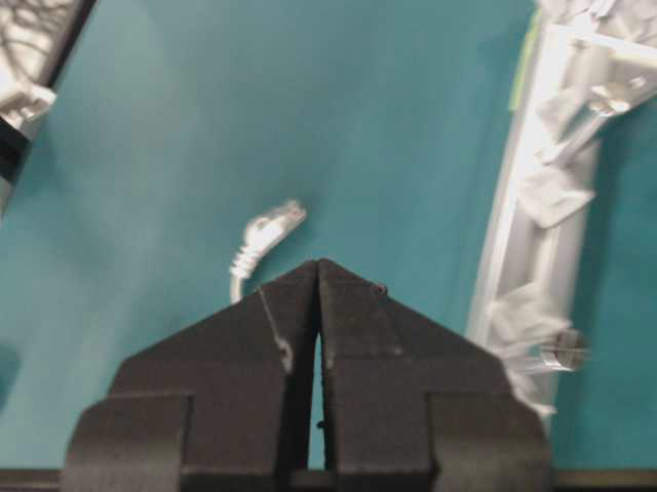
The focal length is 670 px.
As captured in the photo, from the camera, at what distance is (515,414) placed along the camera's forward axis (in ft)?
0.25

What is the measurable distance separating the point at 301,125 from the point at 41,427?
0.17m

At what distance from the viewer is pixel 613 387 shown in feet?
0.88

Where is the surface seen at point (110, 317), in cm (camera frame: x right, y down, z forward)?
(-9.0, 2.6, 28.0)

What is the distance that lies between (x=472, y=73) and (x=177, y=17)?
0.465ft

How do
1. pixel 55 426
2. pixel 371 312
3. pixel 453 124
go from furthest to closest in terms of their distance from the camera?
1. pixel 453 124
2. pixel 55 426
3. pixel 371 312

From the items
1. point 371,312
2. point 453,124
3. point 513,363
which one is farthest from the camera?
point 453,124

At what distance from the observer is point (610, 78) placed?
27.4cm

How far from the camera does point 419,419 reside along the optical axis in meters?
0.07

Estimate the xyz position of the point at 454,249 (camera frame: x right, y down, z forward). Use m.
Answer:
(0.056, -0.003, 0.288)

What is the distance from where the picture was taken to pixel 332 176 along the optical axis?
0.974ft

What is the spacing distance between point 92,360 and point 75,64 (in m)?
0.14

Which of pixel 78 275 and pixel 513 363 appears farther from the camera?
pixel 78 275

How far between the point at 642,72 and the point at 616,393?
13.1 cm

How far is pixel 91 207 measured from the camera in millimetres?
291

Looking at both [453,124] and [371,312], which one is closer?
[371,312]

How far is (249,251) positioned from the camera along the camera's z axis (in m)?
0.27

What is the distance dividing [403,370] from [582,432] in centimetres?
21.2

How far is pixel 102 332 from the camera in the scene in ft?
0.91

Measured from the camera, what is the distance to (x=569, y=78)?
0.903 feet

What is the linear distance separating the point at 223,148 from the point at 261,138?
1.8cm

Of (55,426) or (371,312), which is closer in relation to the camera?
(371,312)

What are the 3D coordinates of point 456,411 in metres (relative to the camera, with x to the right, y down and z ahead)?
(0.015, 0.018, 0.075)
